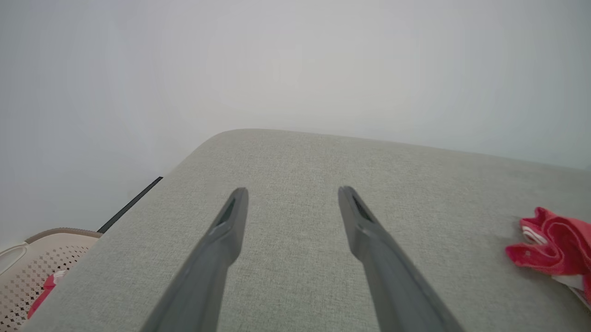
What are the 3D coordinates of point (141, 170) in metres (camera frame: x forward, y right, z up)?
(0.859, -0.579, -0.046)

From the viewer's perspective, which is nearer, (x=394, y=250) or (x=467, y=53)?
(x=394, y=250)

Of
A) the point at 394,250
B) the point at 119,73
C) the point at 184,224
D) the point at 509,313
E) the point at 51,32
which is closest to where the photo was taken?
the point at 394,250

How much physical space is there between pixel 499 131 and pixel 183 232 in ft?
2.552

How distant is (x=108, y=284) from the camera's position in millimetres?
211

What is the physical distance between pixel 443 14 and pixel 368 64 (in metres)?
0.185

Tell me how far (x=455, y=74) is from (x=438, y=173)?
1.118ft

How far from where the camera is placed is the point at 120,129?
73.8 centimetres

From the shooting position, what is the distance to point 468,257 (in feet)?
0.742

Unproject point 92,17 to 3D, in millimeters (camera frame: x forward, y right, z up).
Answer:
(583, -543, 381)

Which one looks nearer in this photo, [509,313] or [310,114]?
[509,313]

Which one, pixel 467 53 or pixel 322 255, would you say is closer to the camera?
pixel 322 255

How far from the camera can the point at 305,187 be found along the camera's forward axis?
1.049 ft

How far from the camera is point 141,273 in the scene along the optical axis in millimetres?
219

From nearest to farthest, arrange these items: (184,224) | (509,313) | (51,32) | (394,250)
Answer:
(394,250) < (509,313) < (184,224) < (51,32)

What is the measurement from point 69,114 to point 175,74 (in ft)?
0.982

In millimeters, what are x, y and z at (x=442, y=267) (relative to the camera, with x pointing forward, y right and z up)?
(218, 146, -108)

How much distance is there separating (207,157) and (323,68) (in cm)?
37.6

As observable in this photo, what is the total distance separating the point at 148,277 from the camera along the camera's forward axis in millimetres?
215

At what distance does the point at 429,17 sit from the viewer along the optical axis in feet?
1.609

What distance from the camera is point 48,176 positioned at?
0.572 metres

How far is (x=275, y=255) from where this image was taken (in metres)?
0.230

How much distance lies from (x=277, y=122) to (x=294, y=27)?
0.259 metres
